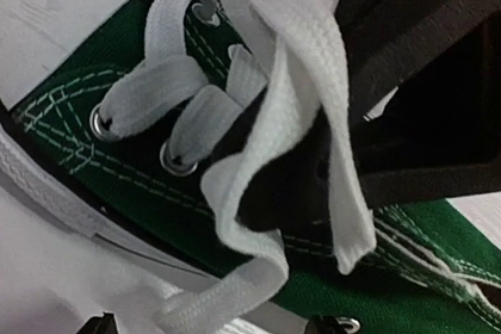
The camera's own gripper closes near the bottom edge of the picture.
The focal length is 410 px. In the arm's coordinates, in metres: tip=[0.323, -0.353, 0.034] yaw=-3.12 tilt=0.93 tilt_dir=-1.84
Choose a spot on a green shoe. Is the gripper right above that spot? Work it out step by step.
Green shoe: at (100, 68)
Spot straight below the gripper: (187, 327)
Error right in the image ≈ -0.036 m
Error up in the image ≈ 0.060 m
Image right, in the arm's axes = (cos(yaw), sin(yaw)) = (cos(-3.12), sin(-3.12)) = (-1.000, -0.022)
Image up, in the arm's axes = (-sin(yaw), cos(yaw)) = (0.022, -1.000)
Move = error right * image right + error up * image up = -0.036 * (-1.000, -0.022) + 0.060 * (0.022, -1.000) = (0.037, -0.059) m
Goal = tip + move = (0.323, -0.353) + (0.037, -0.059) = (0.360, -0.412) m
Length of the move = sqrt(0.037^2 + (-0.059)^2) = 0.070 m
Lined up (within 0.02 m)? 0.070 >= 0.02, so no
